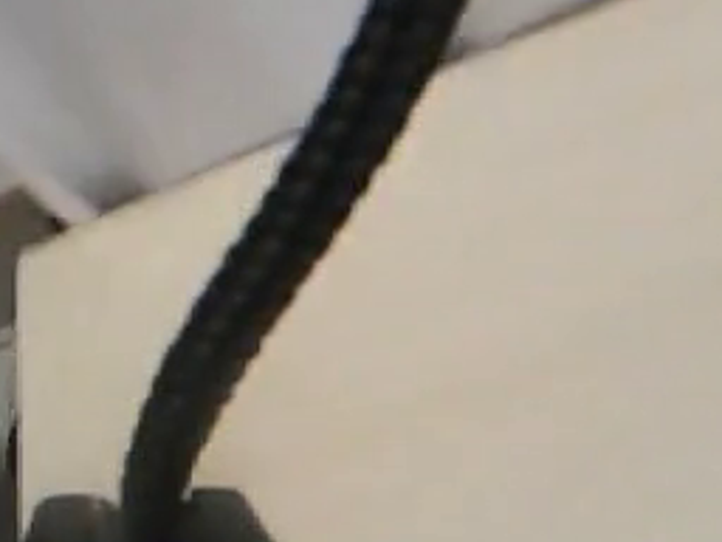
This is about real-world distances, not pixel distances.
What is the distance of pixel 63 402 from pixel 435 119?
0.175 meters

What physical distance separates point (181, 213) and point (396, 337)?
12.5cm

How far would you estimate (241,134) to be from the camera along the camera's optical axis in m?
0.535

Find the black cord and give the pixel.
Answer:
(334, 125)

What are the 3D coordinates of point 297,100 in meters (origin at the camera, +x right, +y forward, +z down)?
(-0.024, 0.523, -0.064)

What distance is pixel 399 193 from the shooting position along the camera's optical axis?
1.658 ft

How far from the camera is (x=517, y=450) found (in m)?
0.424

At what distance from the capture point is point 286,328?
0.491 m

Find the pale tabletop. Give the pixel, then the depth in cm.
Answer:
(599, 410), 41.9 cm

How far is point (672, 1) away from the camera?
0.497 m

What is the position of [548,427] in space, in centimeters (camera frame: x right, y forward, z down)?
(5.4, 42.4, 4.6)

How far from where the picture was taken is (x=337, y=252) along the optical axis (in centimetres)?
50.2

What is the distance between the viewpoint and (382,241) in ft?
1.625

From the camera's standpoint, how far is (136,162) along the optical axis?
0.539 meters

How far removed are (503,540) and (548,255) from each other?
0.322ft

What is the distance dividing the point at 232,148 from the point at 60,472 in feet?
0.468

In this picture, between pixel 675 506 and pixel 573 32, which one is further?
pixel 573 32
